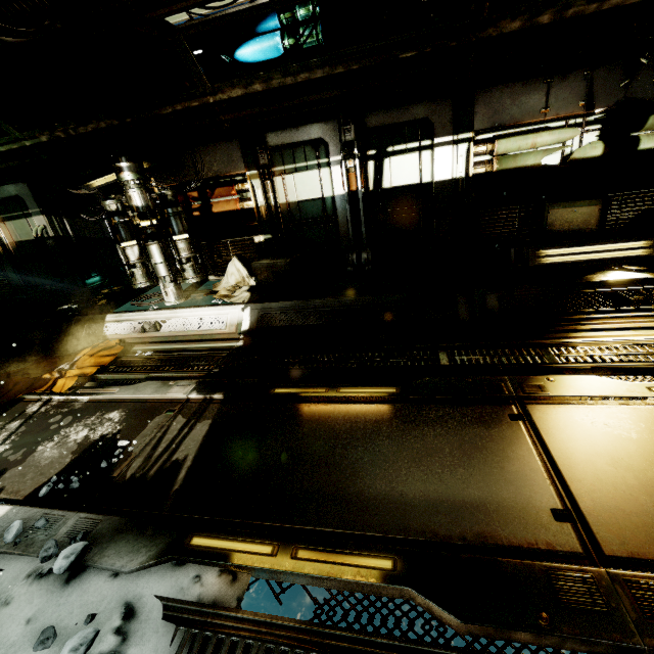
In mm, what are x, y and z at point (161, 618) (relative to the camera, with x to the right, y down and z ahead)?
(-941, 1664, 1865)

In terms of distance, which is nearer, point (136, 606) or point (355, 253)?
point (136, 606)

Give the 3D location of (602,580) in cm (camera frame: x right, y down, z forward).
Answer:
(145, 134, 172)

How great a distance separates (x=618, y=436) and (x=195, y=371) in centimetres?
453

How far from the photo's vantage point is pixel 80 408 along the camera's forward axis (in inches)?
162

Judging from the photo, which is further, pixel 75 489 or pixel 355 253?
pixel 355 253

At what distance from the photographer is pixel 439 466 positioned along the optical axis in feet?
8.41

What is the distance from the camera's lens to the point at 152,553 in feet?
7.26

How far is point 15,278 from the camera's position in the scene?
860 centimetres

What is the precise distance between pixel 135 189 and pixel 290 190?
265 cm

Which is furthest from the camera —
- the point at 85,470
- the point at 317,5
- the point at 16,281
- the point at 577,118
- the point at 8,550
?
the point at 16,281

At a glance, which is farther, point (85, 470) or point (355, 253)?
point (355, 253)

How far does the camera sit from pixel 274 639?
1707 millimetres

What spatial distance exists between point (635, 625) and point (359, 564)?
1.33 metres

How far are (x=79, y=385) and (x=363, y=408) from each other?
4286 millimetres

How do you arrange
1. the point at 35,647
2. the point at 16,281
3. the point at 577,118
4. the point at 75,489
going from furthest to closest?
1. the point at 16,281
2. the point at 577,118
3. the point at 75,489
4. the point at 35,647

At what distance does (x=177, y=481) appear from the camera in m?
2.81

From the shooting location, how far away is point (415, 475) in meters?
2.52

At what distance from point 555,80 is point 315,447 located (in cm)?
625

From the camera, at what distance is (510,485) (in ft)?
7.64

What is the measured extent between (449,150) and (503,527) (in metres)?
5.57

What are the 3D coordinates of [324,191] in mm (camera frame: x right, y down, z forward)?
(-49, -2578, 6227)

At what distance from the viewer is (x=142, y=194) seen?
538 cm
